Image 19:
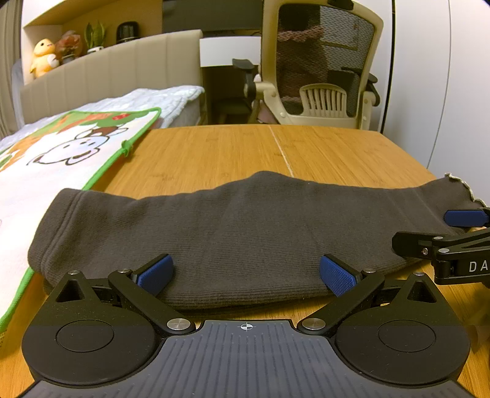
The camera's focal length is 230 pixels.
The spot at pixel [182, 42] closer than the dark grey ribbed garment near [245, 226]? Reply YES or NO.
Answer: NO
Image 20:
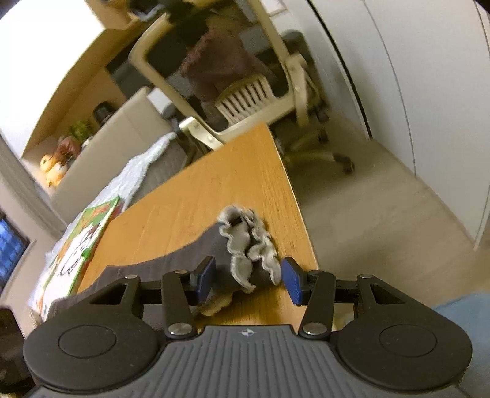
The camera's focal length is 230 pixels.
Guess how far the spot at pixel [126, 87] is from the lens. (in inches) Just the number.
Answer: 56.9
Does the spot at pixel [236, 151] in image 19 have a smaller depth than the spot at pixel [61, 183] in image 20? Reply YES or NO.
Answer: YES
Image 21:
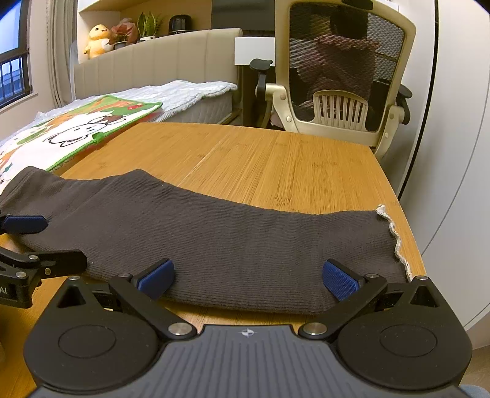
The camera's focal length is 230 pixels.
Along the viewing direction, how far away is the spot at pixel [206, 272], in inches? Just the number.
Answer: 4.8
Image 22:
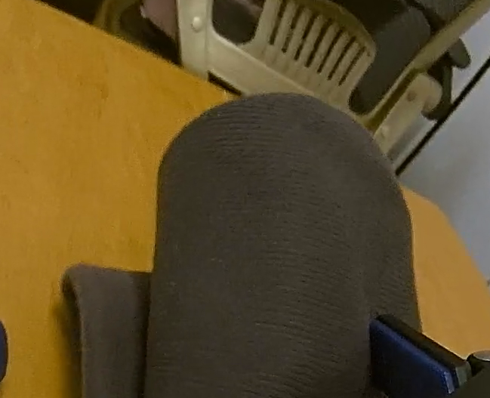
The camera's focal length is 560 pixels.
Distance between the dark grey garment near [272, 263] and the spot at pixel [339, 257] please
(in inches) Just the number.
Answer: 0.7
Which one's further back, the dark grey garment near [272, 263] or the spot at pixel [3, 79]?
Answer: spot at pixel [3, 79]
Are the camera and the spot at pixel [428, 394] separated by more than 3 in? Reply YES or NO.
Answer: YES
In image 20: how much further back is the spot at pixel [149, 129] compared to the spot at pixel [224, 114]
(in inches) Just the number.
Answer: 19.0
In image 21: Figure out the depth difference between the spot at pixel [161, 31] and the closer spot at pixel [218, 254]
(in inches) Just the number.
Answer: 51.4
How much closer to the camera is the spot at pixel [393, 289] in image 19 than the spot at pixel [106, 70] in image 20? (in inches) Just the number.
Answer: 50.5
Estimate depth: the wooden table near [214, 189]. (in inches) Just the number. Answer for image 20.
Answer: 13.0
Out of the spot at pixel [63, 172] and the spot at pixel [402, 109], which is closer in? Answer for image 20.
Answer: spot at pixel [402, 109]
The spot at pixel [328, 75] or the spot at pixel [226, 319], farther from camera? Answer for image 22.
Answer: spot at pixel [328, 75]
